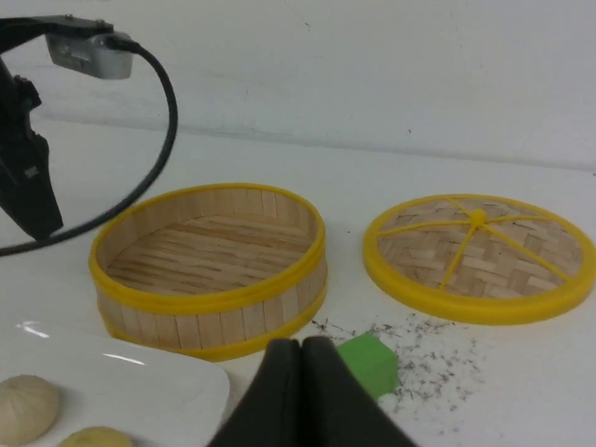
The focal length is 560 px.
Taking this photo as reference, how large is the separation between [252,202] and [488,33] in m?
0.375

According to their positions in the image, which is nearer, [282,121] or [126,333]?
[126,333]

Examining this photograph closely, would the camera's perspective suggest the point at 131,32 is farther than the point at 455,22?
Yes

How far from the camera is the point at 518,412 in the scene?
1.331ft

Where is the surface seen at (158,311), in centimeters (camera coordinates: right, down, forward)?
(-11.0, 6.9, 43.9)

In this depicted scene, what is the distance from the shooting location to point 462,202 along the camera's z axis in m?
0.630

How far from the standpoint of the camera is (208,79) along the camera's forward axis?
3.033 feet

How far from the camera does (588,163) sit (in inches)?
29.55

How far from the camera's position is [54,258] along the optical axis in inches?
24.85

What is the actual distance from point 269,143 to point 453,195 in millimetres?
352

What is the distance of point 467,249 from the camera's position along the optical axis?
540mm

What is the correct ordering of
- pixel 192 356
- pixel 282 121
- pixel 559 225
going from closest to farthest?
pixel 192 356
pixel 559 225
pixel 282 121

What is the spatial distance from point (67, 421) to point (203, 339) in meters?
0.115

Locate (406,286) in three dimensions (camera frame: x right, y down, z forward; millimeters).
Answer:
(99, 58, 518)

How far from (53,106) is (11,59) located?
119mm

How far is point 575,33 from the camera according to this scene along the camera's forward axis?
0.685 metres

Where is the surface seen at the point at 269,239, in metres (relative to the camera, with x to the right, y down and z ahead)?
(-0.029, 0.017, 0.582)

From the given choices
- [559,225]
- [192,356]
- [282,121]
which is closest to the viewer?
[192,356]

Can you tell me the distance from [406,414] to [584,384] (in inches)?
5.39

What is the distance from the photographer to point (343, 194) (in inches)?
28.94

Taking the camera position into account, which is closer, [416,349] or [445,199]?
[416,349]

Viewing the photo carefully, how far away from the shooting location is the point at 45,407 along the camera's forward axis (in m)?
0.392

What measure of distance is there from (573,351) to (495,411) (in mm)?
99
